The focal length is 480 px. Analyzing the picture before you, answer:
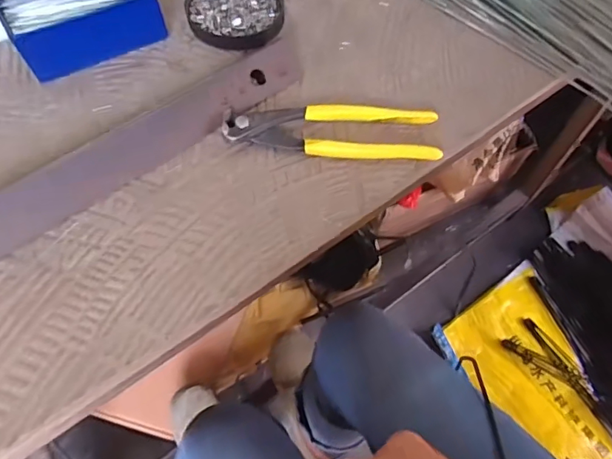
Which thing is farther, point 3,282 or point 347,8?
point 347,8

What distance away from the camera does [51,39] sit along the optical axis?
0.387 metres

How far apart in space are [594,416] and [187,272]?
105.8 cm

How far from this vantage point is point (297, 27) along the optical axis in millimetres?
432

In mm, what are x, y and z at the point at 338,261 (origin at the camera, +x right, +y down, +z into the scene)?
(77, 69, 1088)

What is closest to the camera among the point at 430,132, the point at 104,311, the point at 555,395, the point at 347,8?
the point at 104,311

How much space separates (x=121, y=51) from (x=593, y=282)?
1.148 m

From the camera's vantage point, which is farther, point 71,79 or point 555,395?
point 555,395

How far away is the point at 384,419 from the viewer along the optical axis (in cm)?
50.1

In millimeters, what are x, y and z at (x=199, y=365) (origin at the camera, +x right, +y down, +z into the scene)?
(-196, 257, 978)

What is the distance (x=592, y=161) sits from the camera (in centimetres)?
117.3

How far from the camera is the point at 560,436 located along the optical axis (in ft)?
3.285

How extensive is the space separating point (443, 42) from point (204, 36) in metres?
0.216

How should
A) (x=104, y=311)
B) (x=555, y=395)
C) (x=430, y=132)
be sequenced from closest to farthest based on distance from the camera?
(x=104, y=311) < (x=430, y=132) < (x=555, y=395)

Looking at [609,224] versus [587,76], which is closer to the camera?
[587,76]

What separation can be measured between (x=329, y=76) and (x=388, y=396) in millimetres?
321

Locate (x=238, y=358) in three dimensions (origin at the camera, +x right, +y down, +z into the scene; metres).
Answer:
(-0.131, 0.260, 1.041)

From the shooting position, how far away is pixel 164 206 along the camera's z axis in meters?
0.356

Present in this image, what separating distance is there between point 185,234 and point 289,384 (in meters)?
0.596

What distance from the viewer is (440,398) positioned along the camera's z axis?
1.588ft

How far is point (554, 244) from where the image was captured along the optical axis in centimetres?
118.9

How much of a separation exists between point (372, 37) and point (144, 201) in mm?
245

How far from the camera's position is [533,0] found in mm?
434
